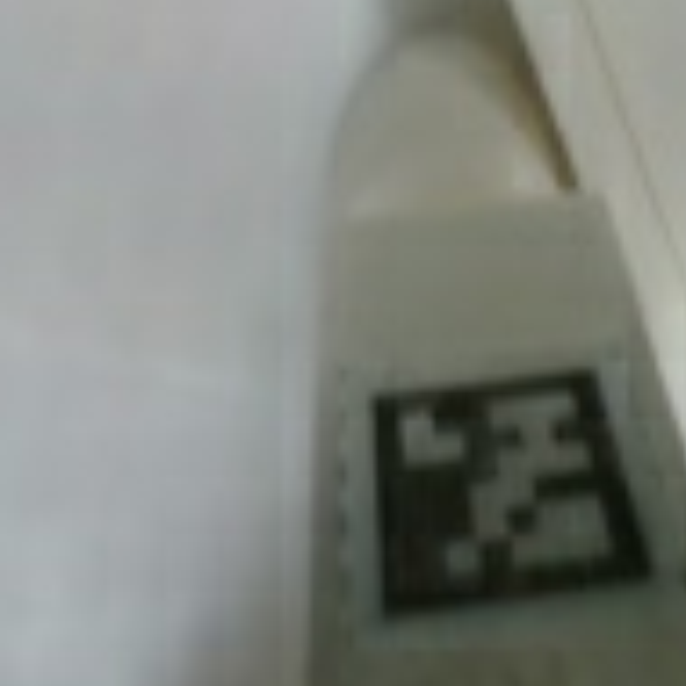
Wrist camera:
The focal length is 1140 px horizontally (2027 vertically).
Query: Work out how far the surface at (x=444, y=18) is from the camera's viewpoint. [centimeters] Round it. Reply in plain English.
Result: Its depth is about 15 cm.
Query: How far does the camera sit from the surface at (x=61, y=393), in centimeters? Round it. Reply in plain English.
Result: Estimated at 16 cm.
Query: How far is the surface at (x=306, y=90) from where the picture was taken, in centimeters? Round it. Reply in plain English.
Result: Approximately 15 cm.
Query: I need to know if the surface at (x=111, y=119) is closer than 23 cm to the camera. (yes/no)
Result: Yes
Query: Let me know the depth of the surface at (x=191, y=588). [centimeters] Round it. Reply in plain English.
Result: About 17 cm.
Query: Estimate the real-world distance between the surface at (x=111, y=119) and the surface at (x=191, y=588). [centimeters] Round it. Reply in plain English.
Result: Straight line: 4 cm.
